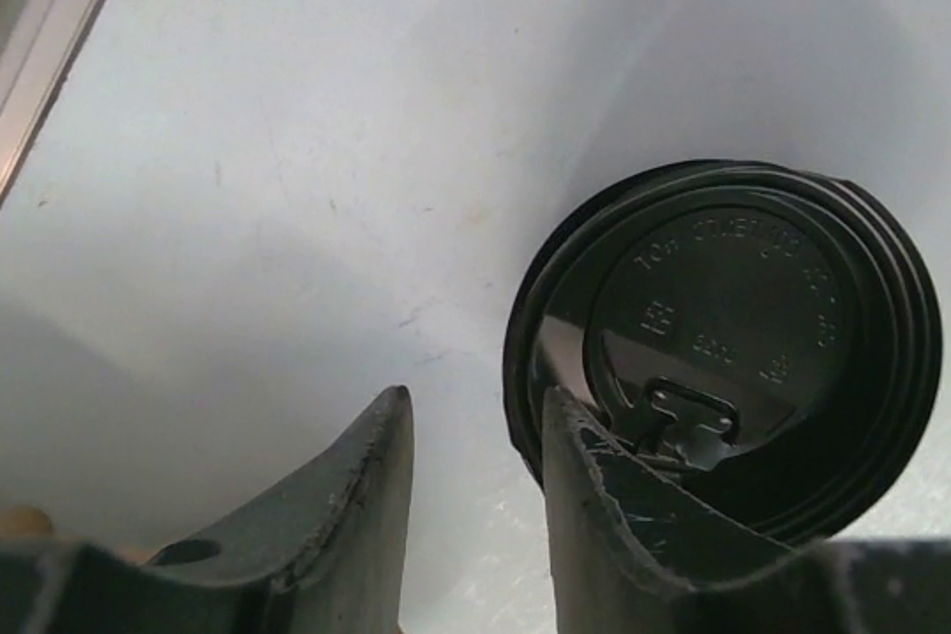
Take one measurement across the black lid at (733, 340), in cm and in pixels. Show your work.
Real size: about 9.2 cm
Opposite edges: (522, 287), (934, 392)
Apparent size = sqrt((934 - 522)^2 + (392 - 287)^2) = 425 px
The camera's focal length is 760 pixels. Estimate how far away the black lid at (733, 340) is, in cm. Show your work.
Distance = focal length * real size / apparent size = 760 * 9.2 / 425 = 16.5 cm
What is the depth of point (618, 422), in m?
0.169
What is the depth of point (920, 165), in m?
0.182
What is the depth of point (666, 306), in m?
0.162
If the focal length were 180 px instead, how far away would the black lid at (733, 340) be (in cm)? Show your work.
Distance = focal length * real size / apparent size = 180 * 9.2 / 425 = 3.9 cm
